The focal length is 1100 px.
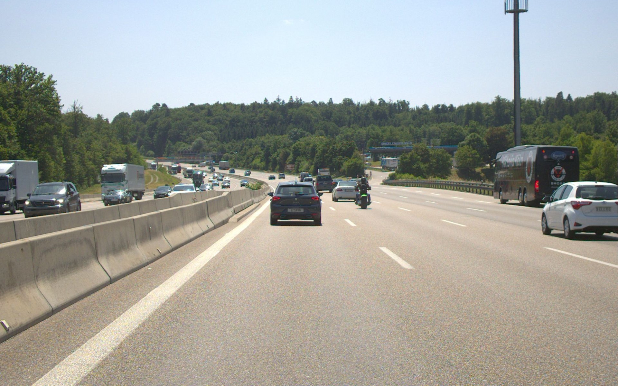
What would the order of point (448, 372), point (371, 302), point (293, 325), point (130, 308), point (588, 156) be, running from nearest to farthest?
point (448, 372) → point (293, 325) → point (130, 308) → point (371, 302) → point (588, 156)

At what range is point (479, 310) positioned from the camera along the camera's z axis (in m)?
12.6

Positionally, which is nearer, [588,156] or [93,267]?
[93,267]

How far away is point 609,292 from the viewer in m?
15.1

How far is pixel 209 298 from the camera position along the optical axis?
13.7 m

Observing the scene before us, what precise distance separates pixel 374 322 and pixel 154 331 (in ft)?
7.63

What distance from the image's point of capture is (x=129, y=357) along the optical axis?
921cm

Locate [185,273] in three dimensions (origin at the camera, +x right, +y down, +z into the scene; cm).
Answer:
(-188, 130, 1704)

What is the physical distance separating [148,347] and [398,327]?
8.96ft

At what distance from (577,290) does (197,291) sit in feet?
16.9

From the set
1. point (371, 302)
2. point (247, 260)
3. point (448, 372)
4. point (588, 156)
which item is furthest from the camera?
point (588, 156)

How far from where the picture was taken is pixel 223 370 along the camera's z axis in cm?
862

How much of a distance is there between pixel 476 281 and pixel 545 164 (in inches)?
1857

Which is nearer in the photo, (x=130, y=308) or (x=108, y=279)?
(x=130, y=308)

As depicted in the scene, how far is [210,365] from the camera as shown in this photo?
887cm

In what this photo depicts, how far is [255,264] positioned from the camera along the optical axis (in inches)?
748

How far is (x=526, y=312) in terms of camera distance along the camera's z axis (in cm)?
1256

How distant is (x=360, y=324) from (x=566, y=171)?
51372 mm

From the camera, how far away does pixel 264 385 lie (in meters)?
8.03

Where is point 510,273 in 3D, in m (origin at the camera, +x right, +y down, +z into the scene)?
(3.30, 1.36, 17.84)

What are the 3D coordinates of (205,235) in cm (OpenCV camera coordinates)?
(-250, 115, 2729)

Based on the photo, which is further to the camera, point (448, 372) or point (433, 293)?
point (433, 293)

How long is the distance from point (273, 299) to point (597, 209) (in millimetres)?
14974
